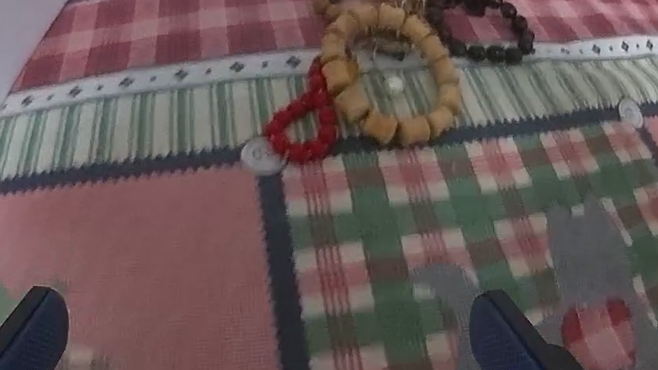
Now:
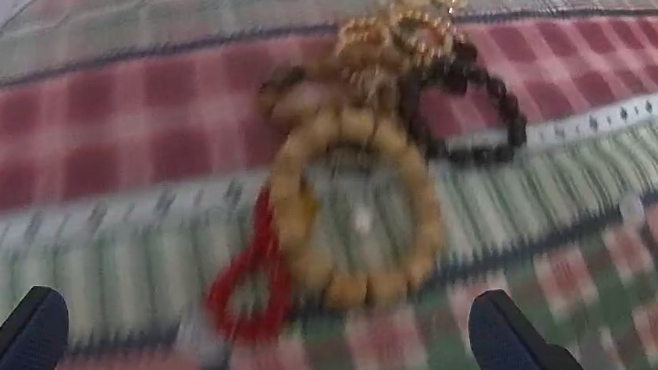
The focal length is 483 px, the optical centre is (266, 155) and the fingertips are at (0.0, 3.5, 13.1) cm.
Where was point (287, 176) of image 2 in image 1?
[335, 43]
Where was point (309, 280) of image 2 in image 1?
[349, 113]
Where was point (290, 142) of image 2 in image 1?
[338, 21]
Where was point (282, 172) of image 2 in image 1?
[331, 41]
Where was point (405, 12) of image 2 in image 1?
out of view
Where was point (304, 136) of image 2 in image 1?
[348, 18]
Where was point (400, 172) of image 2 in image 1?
[426, 56]
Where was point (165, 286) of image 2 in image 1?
[234, 118]
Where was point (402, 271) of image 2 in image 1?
[426, 118]
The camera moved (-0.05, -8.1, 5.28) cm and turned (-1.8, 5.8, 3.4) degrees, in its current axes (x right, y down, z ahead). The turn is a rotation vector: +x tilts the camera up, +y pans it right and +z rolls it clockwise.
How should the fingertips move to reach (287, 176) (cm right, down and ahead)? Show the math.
Match in image 1: (335, 43)
Lens distortion: small
With the camera's turn undone = (335, 43) rotated by (1.8, -5.8, -3.4) degrees = (279, 25)
Disparity in y = 25 - 176 = -151 px
Pixels from centre = 25 - 155 = -130 px
Depth = (focal length * move down - pixels from centre * move ahead) / disparity = (483 * (-8.1) - (-130) * 5.28) / (-151) = (-3912.3 - (-686.4)) / (-151) = -3225.9 / (-151) = 21.4 cm
Right of the camera = (x - centre x) * depth / focal length = (287 - 266) * 21.4 / 483 = 0.9 cm
Down from the camera = (y - centre y) * depth / focal length = (176 - 155) * 21.4 / 483 = 0.9 cm
From the fingertips = (right, down, depth) - fingertips = (0.9, 0.9, 21.4) - (0.0, 3.5, 13.1) = (0.9, -2.6, 8.3) cm
Is that point where the fingertips would close? no
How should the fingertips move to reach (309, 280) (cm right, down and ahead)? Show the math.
Match in image 1: (349, 113)
Lens distortion: small
With the camera's turn undone = (349, 113) rotated by (1.8, -5.8, -3.4) degrees = (297, 95)
Disparity in y = 95 - 280 = -185 px
Pixels from centre = 95 - 155 = -60 px
Depth = (focal length * move down - pixels from centre * move ahead) / disparity = (483 * (-8.1) - (-60) * 5.28) / (-185) = (-3912.3 - (-316.8)) / (-185) = -3595.5 / (-185) = 19.4 cm
Right of the camera ~ 1.8 cm
Down from the camera ~ 5.2 cm
From the fingertips = (right, down, depth) - fingertips = (1.8, 5.2, 19.4) - (0.0, 3.5, 13.1) = (1.8, 1.7, 6.3) cm
Is that point where the fingertips would close? no
